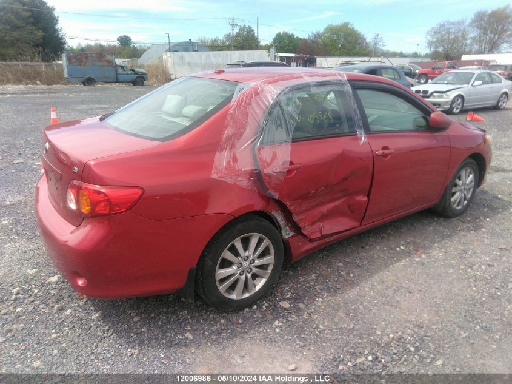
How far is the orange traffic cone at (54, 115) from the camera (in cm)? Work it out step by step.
Endpoints: (53, 106), (54, 124)
True size ≈ 27.1 cm
Size in the image = sqrt((54 - 53)^2 + (124 - 106)^2) = 18 px
Focal length ≈ 390 px
Depth = focal length * true size / size in the image = 390 * 27.1 / 18 = 587.2 cm
